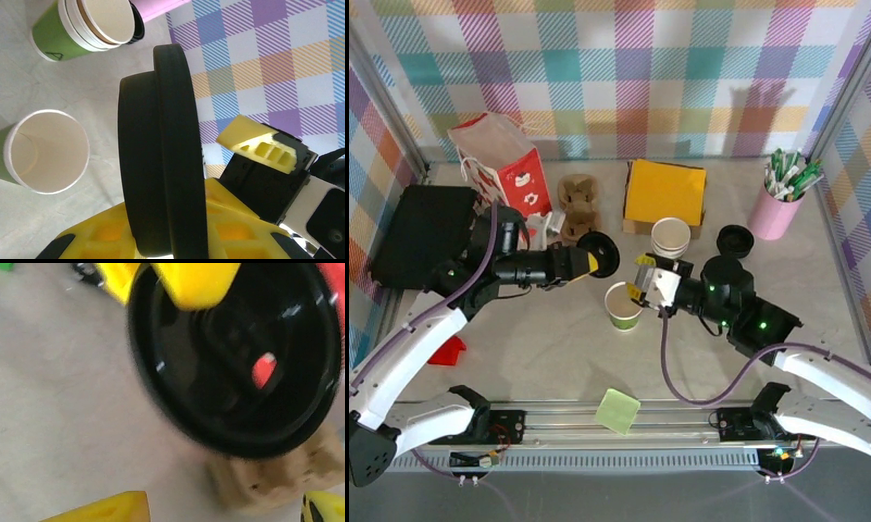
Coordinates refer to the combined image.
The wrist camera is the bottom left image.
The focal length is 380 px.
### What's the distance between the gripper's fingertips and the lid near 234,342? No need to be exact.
My estimate: 7 centimeters.

